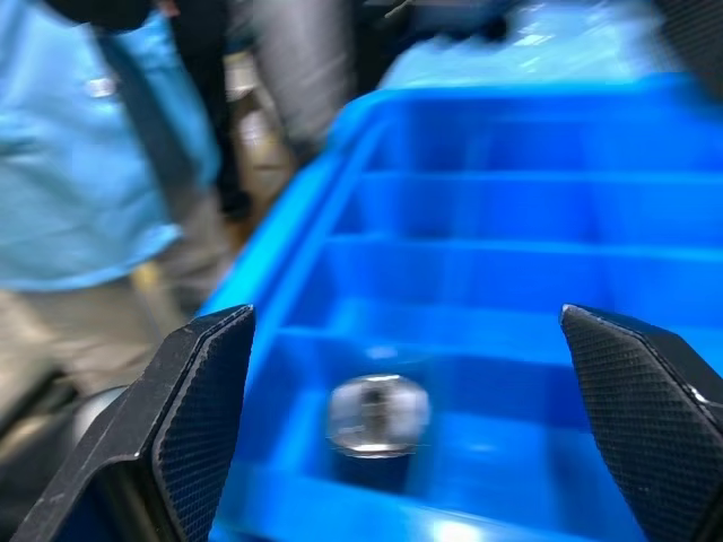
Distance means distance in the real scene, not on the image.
What is the Euclidean distance between the spot at column 270, row 342 and the spot at column 304, row 449?
3.7cm

i need the depth for the blurred roller @ column 380, row 413
13.3cm

Tell me the distance from the viewpoint to the spot at column 72, row 184.
43.6cm

For the spot at column 293, row 512 and the spot at column 306, row 290, whose distance to the camera is larger?
the spot at column 306, row 290

which is deeper the spot at column 236, row 409 or the spot at column 601, row 297
the spot at column 601, row 297

What depth would a depth sensor at the camera report for the spot at column 304, row 449?
14.4cm

How far is the spot at column 72, row 184 away from the blurred roller @ column 380, row 413?
43.8cm

Distance of the spot at column 293, row 512 relative to the spot at column 601, row 297?
12.9cm

